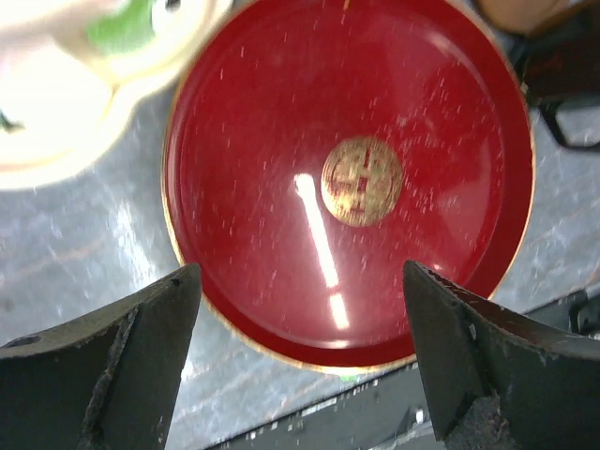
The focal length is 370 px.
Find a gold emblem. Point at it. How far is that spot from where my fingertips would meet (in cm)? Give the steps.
Where the fingertips would meet: at (300, 274), depth ≈ 14.9 cm
Gold emblem: at (361, 180), depth ≈ 29.8 cm
Ahead = object depth − fingertip depth = 29.8 − 14.9 = 14.9 cm
Right of the fingertips ≈ 4.7 cm
Down from the fingertips ≈ -5.7 cm
Total distance = √(ahead² + right² + down²) = √(14.9² + 4.7² + (-5.7)²) = 16.6 cm
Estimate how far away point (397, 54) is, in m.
0.294
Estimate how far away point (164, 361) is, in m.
0.111
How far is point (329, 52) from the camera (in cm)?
28.0
